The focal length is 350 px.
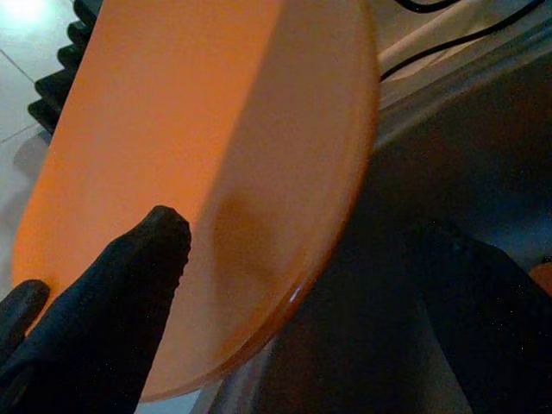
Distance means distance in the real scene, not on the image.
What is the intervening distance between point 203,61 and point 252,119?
0.170 feet

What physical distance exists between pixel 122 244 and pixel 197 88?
102mm

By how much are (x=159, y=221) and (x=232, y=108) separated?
66 mm

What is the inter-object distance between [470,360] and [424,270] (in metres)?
0.023

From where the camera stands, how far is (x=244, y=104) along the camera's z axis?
135mm

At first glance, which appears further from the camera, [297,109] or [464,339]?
[297,109]

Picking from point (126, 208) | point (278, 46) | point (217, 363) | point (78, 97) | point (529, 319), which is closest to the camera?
point (529, 319)

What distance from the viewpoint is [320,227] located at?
0.091m

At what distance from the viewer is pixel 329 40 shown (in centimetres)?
10.8

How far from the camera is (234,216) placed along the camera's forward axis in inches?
4.70

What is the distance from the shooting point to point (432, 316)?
0.283 feet

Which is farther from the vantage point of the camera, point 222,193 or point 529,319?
point 222,193

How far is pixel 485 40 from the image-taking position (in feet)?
1.004

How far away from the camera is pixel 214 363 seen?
0.101m

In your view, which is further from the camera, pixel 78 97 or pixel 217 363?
pixel 78 97

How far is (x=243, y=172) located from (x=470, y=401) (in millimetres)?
91

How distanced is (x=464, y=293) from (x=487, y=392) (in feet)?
0.062

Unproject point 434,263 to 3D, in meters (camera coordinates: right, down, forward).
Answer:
(0.040, 0.015, 0.084)

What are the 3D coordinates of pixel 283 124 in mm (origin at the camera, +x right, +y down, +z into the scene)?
(4, -26, 115)

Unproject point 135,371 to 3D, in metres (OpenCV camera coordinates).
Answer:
(-0.028, 0.035, 0.070)

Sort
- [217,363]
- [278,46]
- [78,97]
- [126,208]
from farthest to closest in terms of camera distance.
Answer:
[78,97] > [126,208] > [278,46] > [217,363]

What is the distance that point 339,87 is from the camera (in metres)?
0.100

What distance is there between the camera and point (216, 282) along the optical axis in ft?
0.369
